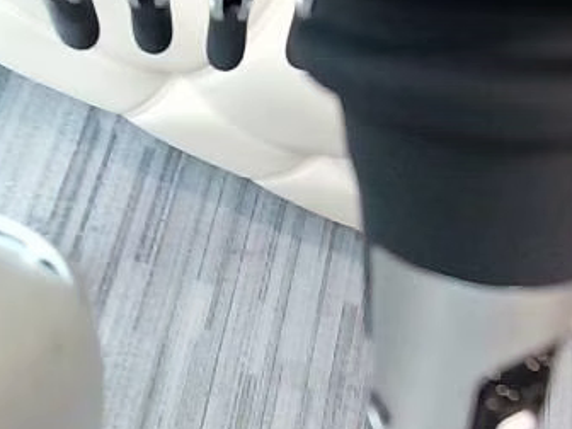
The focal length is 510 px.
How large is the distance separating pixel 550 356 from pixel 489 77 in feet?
0.217

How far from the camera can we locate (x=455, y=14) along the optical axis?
2.83 inches

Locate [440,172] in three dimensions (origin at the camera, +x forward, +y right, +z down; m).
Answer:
(0.089, 0.025, -0.007)

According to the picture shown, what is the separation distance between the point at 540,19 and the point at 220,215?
693mm

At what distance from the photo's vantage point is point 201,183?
741 millimetres

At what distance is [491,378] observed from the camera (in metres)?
0.114

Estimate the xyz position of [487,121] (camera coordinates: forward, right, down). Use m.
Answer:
(0.079, 0.029, -0.014)

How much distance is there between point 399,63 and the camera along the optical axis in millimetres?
78

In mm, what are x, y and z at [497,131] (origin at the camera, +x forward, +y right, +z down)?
(80, 31, -12)

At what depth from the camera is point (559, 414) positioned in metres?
1.073

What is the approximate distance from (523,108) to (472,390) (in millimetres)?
66

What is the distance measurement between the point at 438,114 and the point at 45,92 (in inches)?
26.66

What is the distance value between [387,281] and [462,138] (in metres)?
0.039

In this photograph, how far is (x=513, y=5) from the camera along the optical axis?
69 millimetres

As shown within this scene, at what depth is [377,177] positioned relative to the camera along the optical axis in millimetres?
97

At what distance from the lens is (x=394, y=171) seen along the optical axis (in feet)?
0.305

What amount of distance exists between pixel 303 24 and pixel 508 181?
0.042m

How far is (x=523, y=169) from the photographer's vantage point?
8.5cm
